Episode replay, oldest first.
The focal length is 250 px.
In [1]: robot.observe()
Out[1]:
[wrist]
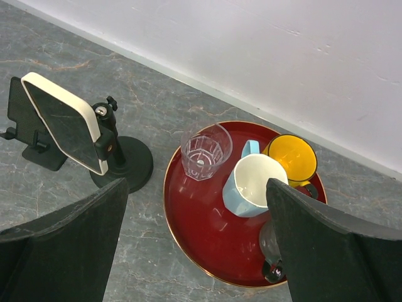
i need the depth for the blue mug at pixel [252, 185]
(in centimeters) 43 cm
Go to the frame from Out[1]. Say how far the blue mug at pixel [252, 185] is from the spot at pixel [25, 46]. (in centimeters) 57 cm
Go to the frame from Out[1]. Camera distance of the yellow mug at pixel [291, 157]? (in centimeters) 45 cm
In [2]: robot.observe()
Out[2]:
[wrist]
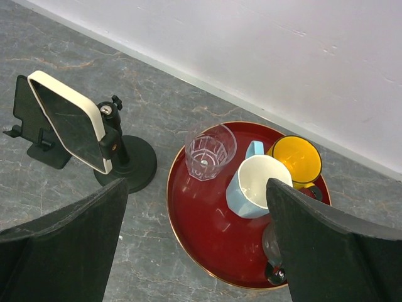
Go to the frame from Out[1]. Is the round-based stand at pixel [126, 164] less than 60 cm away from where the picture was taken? Yes
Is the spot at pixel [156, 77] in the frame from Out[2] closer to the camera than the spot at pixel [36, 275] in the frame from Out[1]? No
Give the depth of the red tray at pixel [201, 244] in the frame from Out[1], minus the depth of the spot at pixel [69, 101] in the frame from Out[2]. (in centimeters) 19 cm
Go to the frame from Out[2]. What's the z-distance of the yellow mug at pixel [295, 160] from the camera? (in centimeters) 45 cm
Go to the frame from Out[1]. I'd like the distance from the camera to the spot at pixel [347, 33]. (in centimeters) 38 cm
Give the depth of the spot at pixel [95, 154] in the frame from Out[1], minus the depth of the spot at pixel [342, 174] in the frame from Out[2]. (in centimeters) -22 cm
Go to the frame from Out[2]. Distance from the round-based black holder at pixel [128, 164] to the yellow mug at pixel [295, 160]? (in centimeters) 30 cm
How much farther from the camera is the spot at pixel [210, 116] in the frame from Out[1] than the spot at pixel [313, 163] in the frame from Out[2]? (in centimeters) 11 cm
